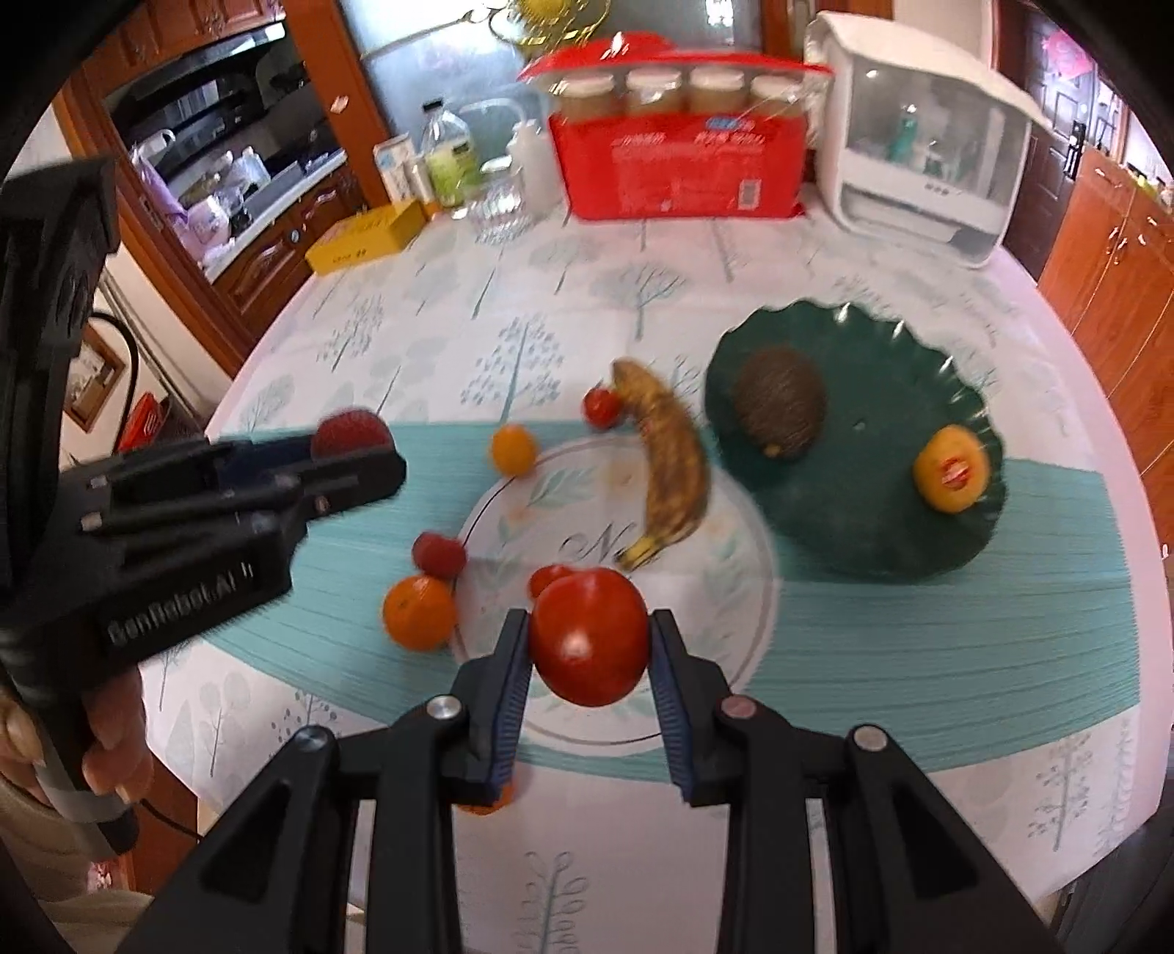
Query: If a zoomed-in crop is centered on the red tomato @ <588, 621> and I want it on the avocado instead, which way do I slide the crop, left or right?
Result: Right.
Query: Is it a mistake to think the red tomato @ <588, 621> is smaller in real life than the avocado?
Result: No.
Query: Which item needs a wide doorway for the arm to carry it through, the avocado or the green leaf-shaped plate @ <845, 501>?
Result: The green leaf-shaped plate.
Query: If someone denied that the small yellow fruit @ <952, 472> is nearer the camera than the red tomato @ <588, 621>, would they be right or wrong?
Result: Right.
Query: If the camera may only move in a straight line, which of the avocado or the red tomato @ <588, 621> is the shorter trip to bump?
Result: The red tomato.
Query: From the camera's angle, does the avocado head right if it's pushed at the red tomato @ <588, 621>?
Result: No.
